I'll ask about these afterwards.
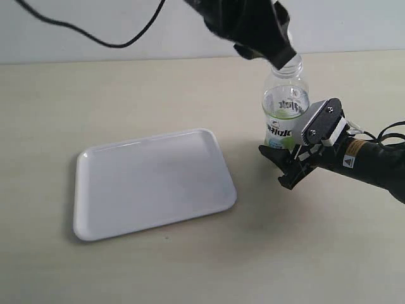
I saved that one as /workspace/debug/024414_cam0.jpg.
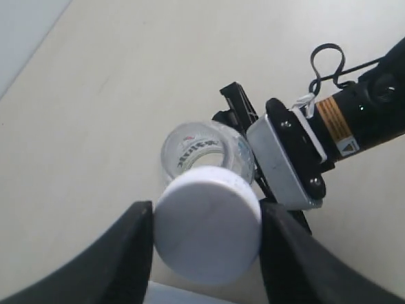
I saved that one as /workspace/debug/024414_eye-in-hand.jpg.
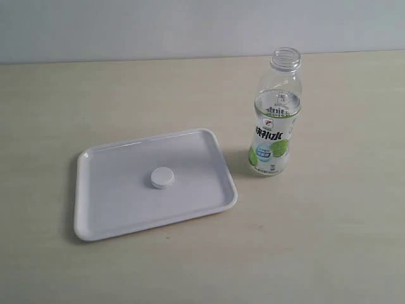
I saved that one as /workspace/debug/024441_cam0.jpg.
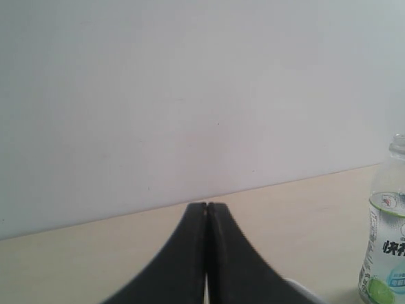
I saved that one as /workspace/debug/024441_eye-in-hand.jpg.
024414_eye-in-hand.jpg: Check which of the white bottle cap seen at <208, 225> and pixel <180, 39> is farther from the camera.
pixel <180, 39>
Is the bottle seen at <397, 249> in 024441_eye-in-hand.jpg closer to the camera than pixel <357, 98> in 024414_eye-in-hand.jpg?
No
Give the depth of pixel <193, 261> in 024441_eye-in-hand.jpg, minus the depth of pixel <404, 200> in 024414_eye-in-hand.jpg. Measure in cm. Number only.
-29.1
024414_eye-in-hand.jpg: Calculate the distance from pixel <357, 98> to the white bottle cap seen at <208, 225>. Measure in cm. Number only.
21.8
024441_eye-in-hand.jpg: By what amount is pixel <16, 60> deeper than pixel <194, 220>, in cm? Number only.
40.4
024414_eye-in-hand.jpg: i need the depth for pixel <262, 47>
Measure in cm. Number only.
48.3
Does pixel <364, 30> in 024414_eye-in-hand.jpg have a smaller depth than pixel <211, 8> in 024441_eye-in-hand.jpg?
Yes
